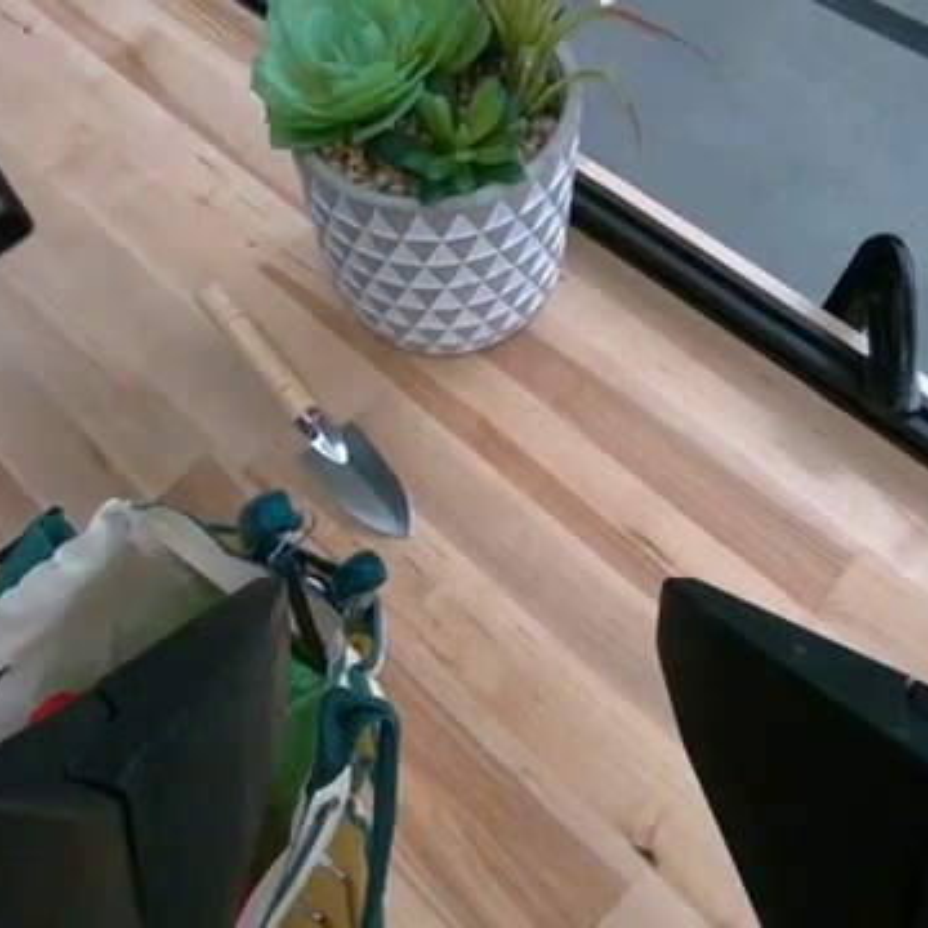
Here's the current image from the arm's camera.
* **lateral correction for the small wooden-handled trowel at (357, 475):** left
* **range to the small wooden-handled trowel at (357, 475):** 42.7 centimeters
* **the white patterned pot at (442, 269) from gripper fingertips:** 28.3 centimeters
